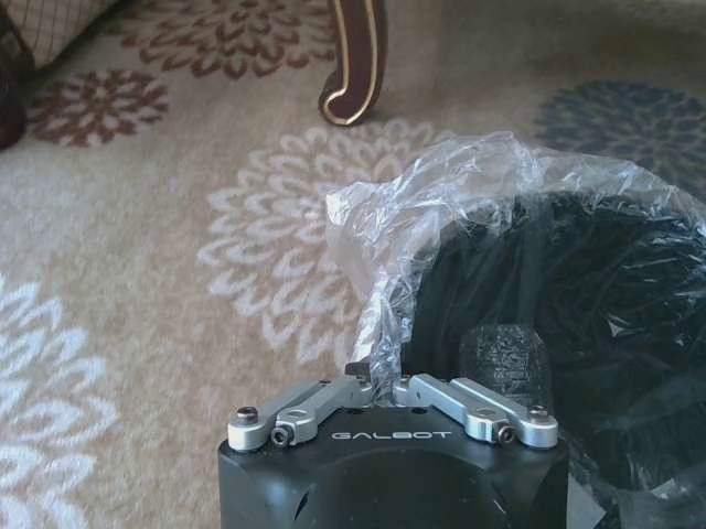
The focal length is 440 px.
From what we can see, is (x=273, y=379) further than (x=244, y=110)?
No

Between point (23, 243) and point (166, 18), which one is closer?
point (23, 243)

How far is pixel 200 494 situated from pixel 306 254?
26.4 centimetres

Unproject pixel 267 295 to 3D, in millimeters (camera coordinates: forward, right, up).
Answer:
(470, -93, -28)

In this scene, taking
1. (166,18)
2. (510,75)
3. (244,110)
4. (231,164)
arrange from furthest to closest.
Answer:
(166,18) > (510,75) > (244,110) > (231,164)

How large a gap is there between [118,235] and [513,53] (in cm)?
74.0

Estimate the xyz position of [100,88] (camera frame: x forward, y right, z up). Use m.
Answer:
(0.693, -0.408, 0.293)

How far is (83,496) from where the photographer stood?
0.349 meters

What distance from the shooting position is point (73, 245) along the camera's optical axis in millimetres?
502

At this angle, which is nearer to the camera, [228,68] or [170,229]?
[170,229]

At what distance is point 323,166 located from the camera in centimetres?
60.1

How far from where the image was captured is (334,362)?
42.7cm

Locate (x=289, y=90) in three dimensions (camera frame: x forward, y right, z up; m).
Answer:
(0.708, -0.105, 0.294)

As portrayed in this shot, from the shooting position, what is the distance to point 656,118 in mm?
689

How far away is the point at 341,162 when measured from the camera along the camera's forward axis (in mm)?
608

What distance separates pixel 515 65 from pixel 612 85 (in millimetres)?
168

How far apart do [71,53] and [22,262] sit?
47.2 cm

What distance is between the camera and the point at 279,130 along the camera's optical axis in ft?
2.112

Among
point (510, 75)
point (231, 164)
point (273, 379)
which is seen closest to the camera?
point (273, 379)

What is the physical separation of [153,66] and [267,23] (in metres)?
0.244

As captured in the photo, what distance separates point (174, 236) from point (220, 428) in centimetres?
24.0

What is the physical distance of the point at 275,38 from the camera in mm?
809

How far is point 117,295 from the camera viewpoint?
46.4cm
